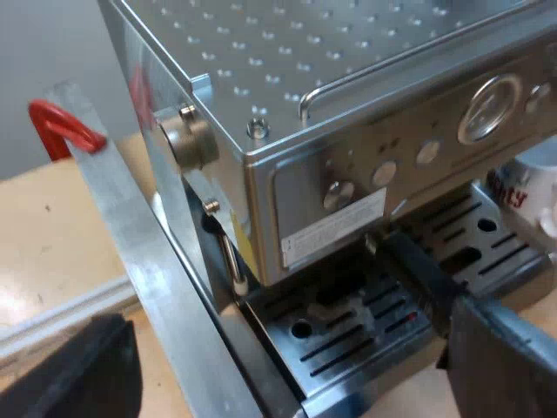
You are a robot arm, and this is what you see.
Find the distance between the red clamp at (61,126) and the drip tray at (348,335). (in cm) about 45.8 centimeters
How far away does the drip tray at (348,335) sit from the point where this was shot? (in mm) about 468 millimeters
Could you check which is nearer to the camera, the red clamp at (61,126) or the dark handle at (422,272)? the dark handle
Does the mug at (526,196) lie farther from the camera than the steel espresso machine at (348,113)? yep
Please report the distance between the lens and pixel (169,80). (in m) about 0.282 meters
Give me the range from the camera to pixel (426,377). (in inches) about 19.7 inches
